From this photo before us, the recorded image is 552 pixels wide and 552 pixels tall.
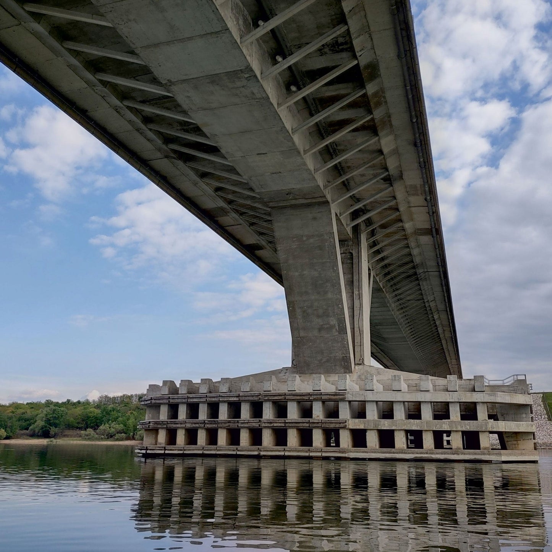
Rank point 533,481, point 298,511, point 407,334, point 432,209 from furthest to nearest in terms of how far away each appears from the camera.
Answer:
1. point 407,334
2. point 432,209
3. point 533,481
4. point 298,511

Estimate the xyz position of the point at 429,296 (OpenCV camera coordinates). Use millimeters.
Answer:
(12908, 1702, 49594)

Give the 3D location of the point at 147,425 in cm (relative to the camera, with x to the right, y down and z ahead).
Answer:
(-555, 644, 2545)

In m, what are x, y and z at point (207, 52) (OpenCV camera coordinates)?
(-1.92, -6.23, 16.45)

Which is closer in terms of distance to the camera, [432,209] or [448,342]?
[432,209]

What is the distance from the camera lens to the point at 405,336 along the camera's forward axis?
65375 millimetres

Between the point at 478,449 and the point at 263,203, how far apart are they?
15.0 m

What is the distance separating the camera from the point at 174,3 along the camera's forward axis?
14.7 meters

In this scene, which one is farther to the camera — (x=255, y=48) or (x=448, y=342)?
(x=448, y=342)

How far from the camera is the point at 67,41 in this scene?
19281 millimetres

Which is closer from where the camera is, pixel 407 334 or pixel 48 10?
pixel 48 10

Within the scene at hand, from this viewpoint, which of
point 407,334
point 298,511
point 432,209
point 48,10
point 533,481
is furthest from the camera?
point 407,334

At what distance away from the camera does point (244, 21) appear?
16.7 metres

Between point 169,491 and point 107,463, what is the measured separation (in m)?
13.1

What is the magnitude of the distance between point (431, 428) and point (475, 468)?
10.1 ft

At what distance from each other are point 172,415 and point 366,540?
2052 cm

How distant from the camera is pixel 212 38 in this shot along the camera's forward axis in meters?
15.8

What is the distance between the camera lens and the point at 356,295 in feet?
102

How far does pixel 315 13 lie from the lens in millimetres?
18484

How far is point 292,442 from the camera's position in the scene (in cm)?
2236

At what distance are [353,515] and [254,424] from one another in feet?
50.0

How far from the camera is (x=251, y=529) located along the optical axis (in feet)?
23.3

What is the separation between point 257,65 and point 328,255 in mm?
10853
